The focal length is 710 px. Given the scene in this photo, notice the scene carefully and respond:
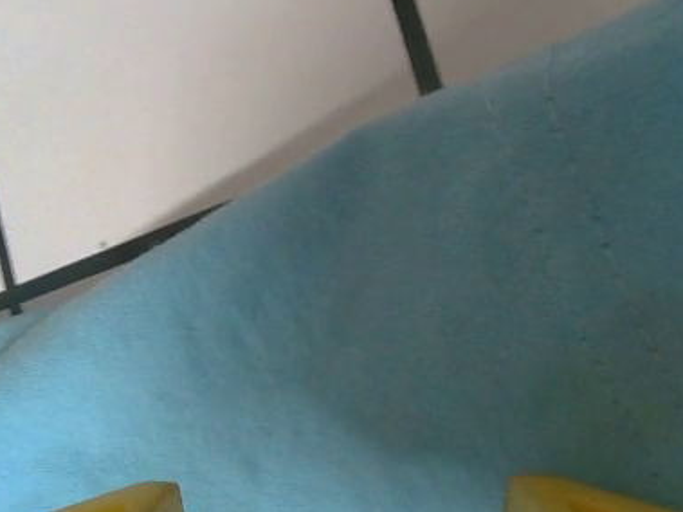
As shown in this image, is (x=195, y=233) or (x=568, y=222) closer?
(x=568, y=222)

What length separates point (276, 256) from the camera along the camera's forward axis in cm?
11.6

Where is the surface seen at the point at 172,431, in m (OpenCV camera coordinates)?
(-0.030, 0.031, 0.124)

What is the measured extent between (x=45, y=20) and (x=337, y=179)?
0.078 meters

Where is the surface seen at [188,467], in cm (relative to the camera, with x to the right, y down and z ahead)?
(-2.7, 3.7, 12.3)

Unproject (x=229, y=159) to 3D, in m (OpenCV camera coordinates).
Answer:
(-0.020, -0.017, 0.126)

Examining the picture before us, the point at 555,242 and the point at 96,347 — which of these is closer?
the point at 555,242

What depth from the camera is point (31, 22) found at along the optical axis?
14.5cm

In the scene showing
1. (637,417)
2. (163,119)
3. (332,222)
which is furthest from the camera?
(163,119)

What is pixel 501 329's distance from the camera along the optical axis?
0.100m

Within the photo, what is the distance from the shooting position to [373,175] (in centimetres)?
10.7

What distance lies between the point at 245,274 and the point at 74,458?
0.049 metres

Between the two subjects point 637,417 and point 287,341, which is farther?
point 287,341

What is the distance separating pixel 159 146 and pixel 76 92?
0.024 meters

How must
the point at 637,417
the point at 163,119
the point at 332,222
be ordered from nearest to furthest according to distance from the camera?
the point at 637,417 < the point at 332,222 < the point at 163,119

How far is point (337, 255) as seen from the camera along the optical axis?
0.368ft

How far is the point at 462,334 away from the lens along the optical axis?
0.338 ft

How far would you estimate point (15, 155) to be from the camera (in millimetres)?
149

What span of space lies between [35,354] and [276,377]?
0.046 meters

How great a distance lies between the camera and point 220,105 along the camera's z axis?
0.413 feet

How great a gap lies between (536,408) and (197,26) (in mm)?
87

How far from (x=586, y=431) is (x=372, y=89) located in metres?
0.060

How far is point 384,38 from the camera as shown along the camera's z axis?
0.112 meters
